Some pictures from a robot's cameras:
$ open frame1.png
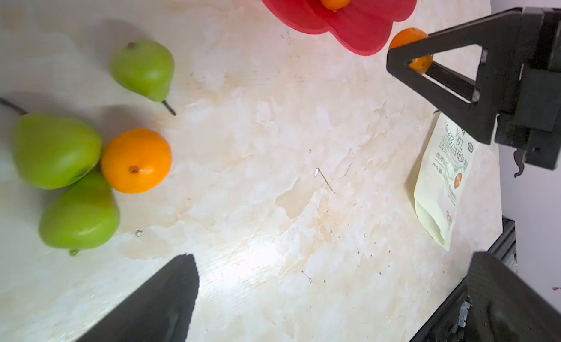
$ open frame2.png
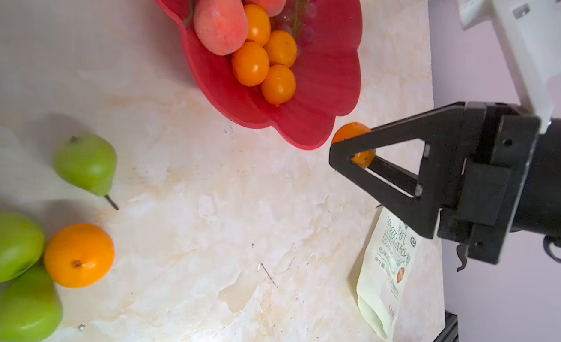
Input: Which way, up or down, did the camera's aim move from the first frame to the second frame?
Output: Up.
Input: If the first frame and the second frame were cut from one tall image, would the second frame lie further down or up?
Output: Up.
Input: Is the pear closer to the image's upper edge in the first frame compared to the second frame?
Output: Yes.
